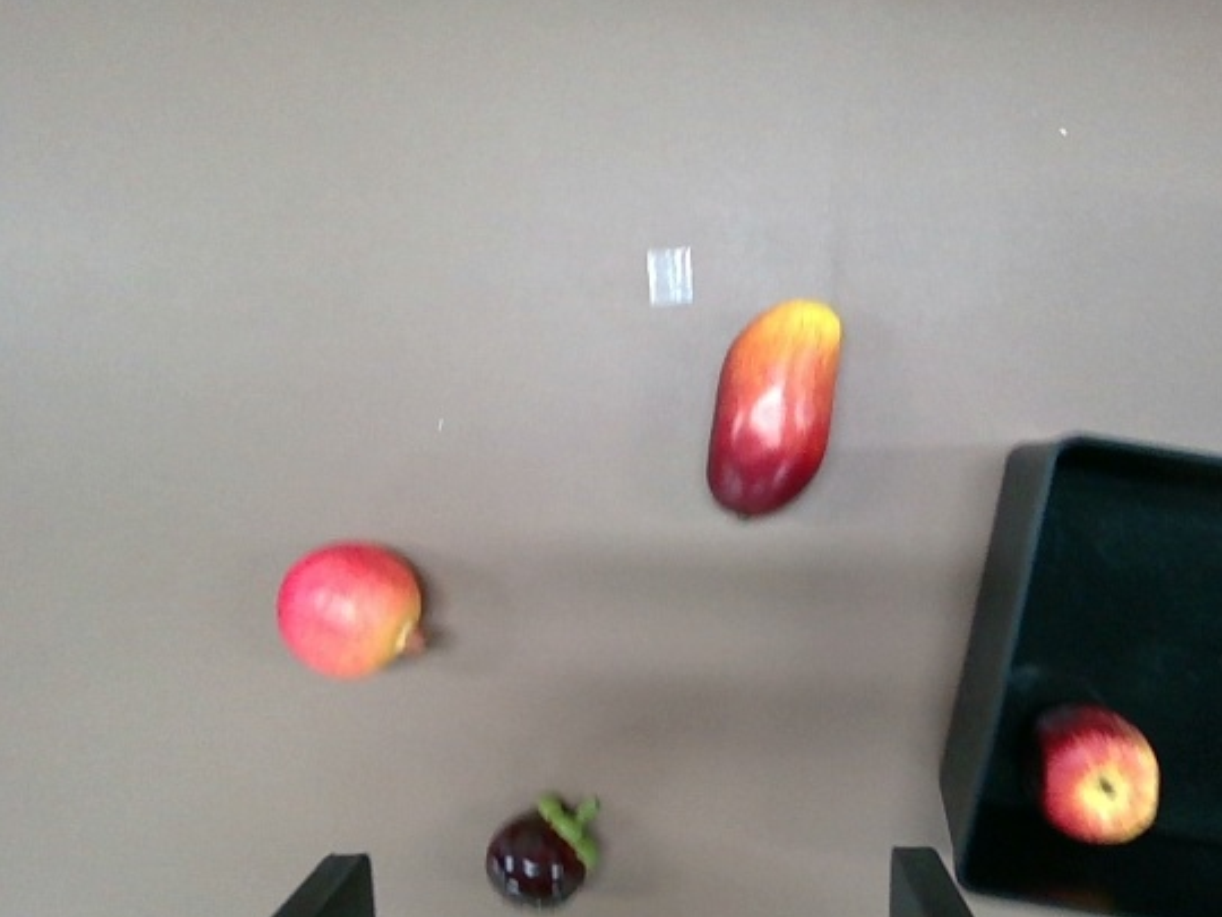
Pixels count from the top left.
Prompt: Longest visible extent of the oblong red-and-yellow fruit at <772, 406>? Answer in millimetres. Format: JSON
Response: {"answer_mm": 115}

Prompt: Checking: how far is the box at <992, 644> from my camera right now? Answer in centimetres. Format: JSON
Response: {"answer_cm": 46.0}

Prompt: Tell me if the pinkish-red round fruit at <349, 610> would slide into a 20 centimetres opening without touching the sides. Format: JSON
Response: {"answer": true}

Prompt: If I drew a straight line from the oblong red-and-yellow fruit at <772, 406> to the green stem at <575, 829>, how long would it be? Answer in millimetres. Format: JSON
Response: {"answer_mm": 281}

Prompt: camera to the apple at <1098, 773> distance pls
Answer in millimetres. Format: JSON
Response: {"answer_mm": 477}

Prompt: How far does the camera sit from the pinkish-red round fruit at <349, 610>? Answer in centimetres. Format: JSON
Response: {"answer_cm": 48.5}

